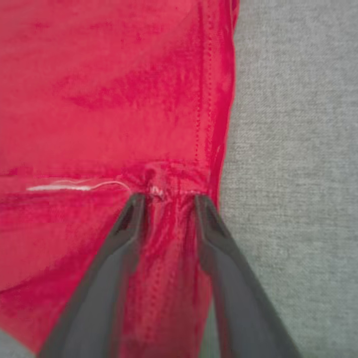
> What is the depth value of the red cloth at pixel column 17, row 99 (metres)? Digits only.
0.119
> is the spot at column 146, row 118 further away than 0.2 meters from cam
No
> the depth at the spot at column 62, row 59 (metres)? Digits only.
0.121
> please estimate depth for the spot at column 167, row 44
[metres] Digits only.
0.115
